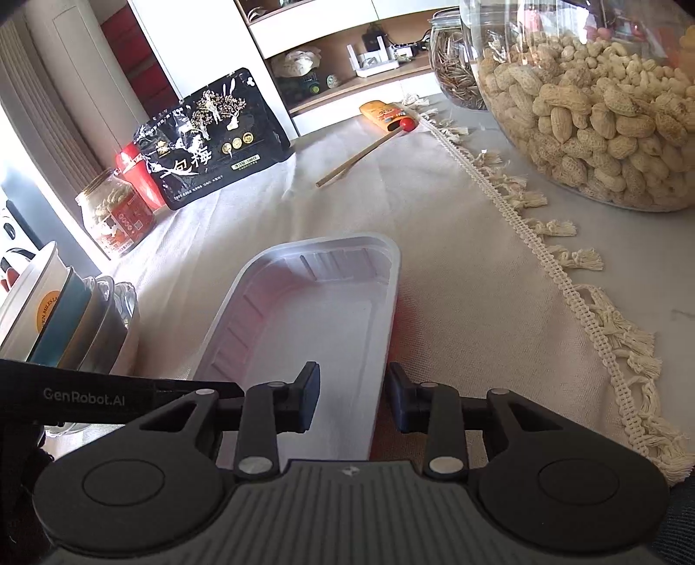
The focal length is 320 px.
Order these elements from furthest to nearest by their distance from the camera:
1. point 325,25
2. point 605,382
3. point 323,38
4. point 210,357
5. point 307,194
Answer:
point 323,38 > point 325,25 > point 307,194 > point 210,357 > point 605,382

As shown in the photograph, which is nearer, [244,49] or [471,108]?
[471,108]

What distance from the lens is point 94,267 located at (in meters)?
1.240

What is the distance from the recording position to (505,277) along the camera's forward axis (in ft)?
0.606

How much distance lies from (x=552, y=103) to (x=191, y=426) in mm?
241

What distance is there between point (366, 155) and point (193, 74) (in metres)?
1.392

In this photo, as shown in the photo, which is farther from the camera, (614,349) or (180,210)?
(180,210)

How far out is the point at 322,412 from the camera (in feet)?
0.491

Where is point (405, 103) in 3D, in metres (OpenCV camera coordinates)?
(0.089, -0.305, 0.454)

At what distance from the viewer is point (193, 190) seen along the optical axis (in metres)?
0.469

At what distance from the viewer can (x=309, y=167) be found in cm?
39.8

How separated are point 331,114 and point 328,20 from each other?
0.496m

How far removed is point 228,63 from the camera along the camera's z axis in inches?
44.92

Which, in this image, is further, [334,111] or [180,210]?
[334,111]

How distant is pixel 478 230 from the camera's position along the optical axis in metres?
0.219

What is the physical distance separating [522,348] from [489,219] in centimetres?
10.9

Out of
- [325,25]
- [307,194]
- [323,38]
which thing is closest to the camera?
[307,194]

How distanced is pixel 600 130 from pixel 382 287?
0.175 metres

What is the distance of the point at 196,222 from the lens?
41.7 centimetres

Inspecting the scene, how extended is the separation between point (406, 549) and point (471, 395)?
0.401ft

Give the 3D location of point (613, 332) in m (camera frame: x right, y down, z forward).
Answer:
(0.143, 0.021, 0.132)

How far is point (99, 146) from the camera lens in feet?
3.663

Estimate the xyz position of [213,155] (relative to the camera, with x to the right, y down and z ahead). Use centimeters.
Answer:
(-21.2, -21.0, 43.5)
